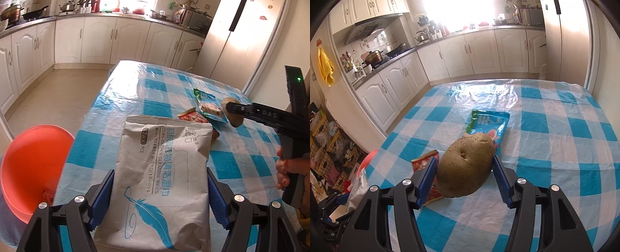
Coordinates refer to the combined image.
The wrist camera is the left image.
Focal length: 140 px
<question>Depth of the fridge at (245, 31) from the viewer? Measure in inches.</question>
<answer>Roughly 25.8 in from the viewpoint.</answer>
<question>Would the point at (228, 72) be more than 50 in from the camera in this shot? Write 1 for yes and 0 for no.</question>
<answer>0</answer>
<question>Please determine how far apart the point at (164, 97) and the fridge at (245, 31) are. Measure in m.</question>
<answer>It's about 0.926 m.</answer>
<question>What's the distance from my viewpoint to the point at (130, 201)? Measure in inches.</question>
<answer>The point at (130, 201) sits about 3.6 in away.</answer>
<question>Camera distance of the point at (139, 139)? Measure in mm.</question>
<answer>That's 132 mm.</answer>
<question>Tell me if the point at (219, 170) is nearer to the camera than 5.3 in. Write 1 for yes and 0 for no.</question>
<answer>0</answer>
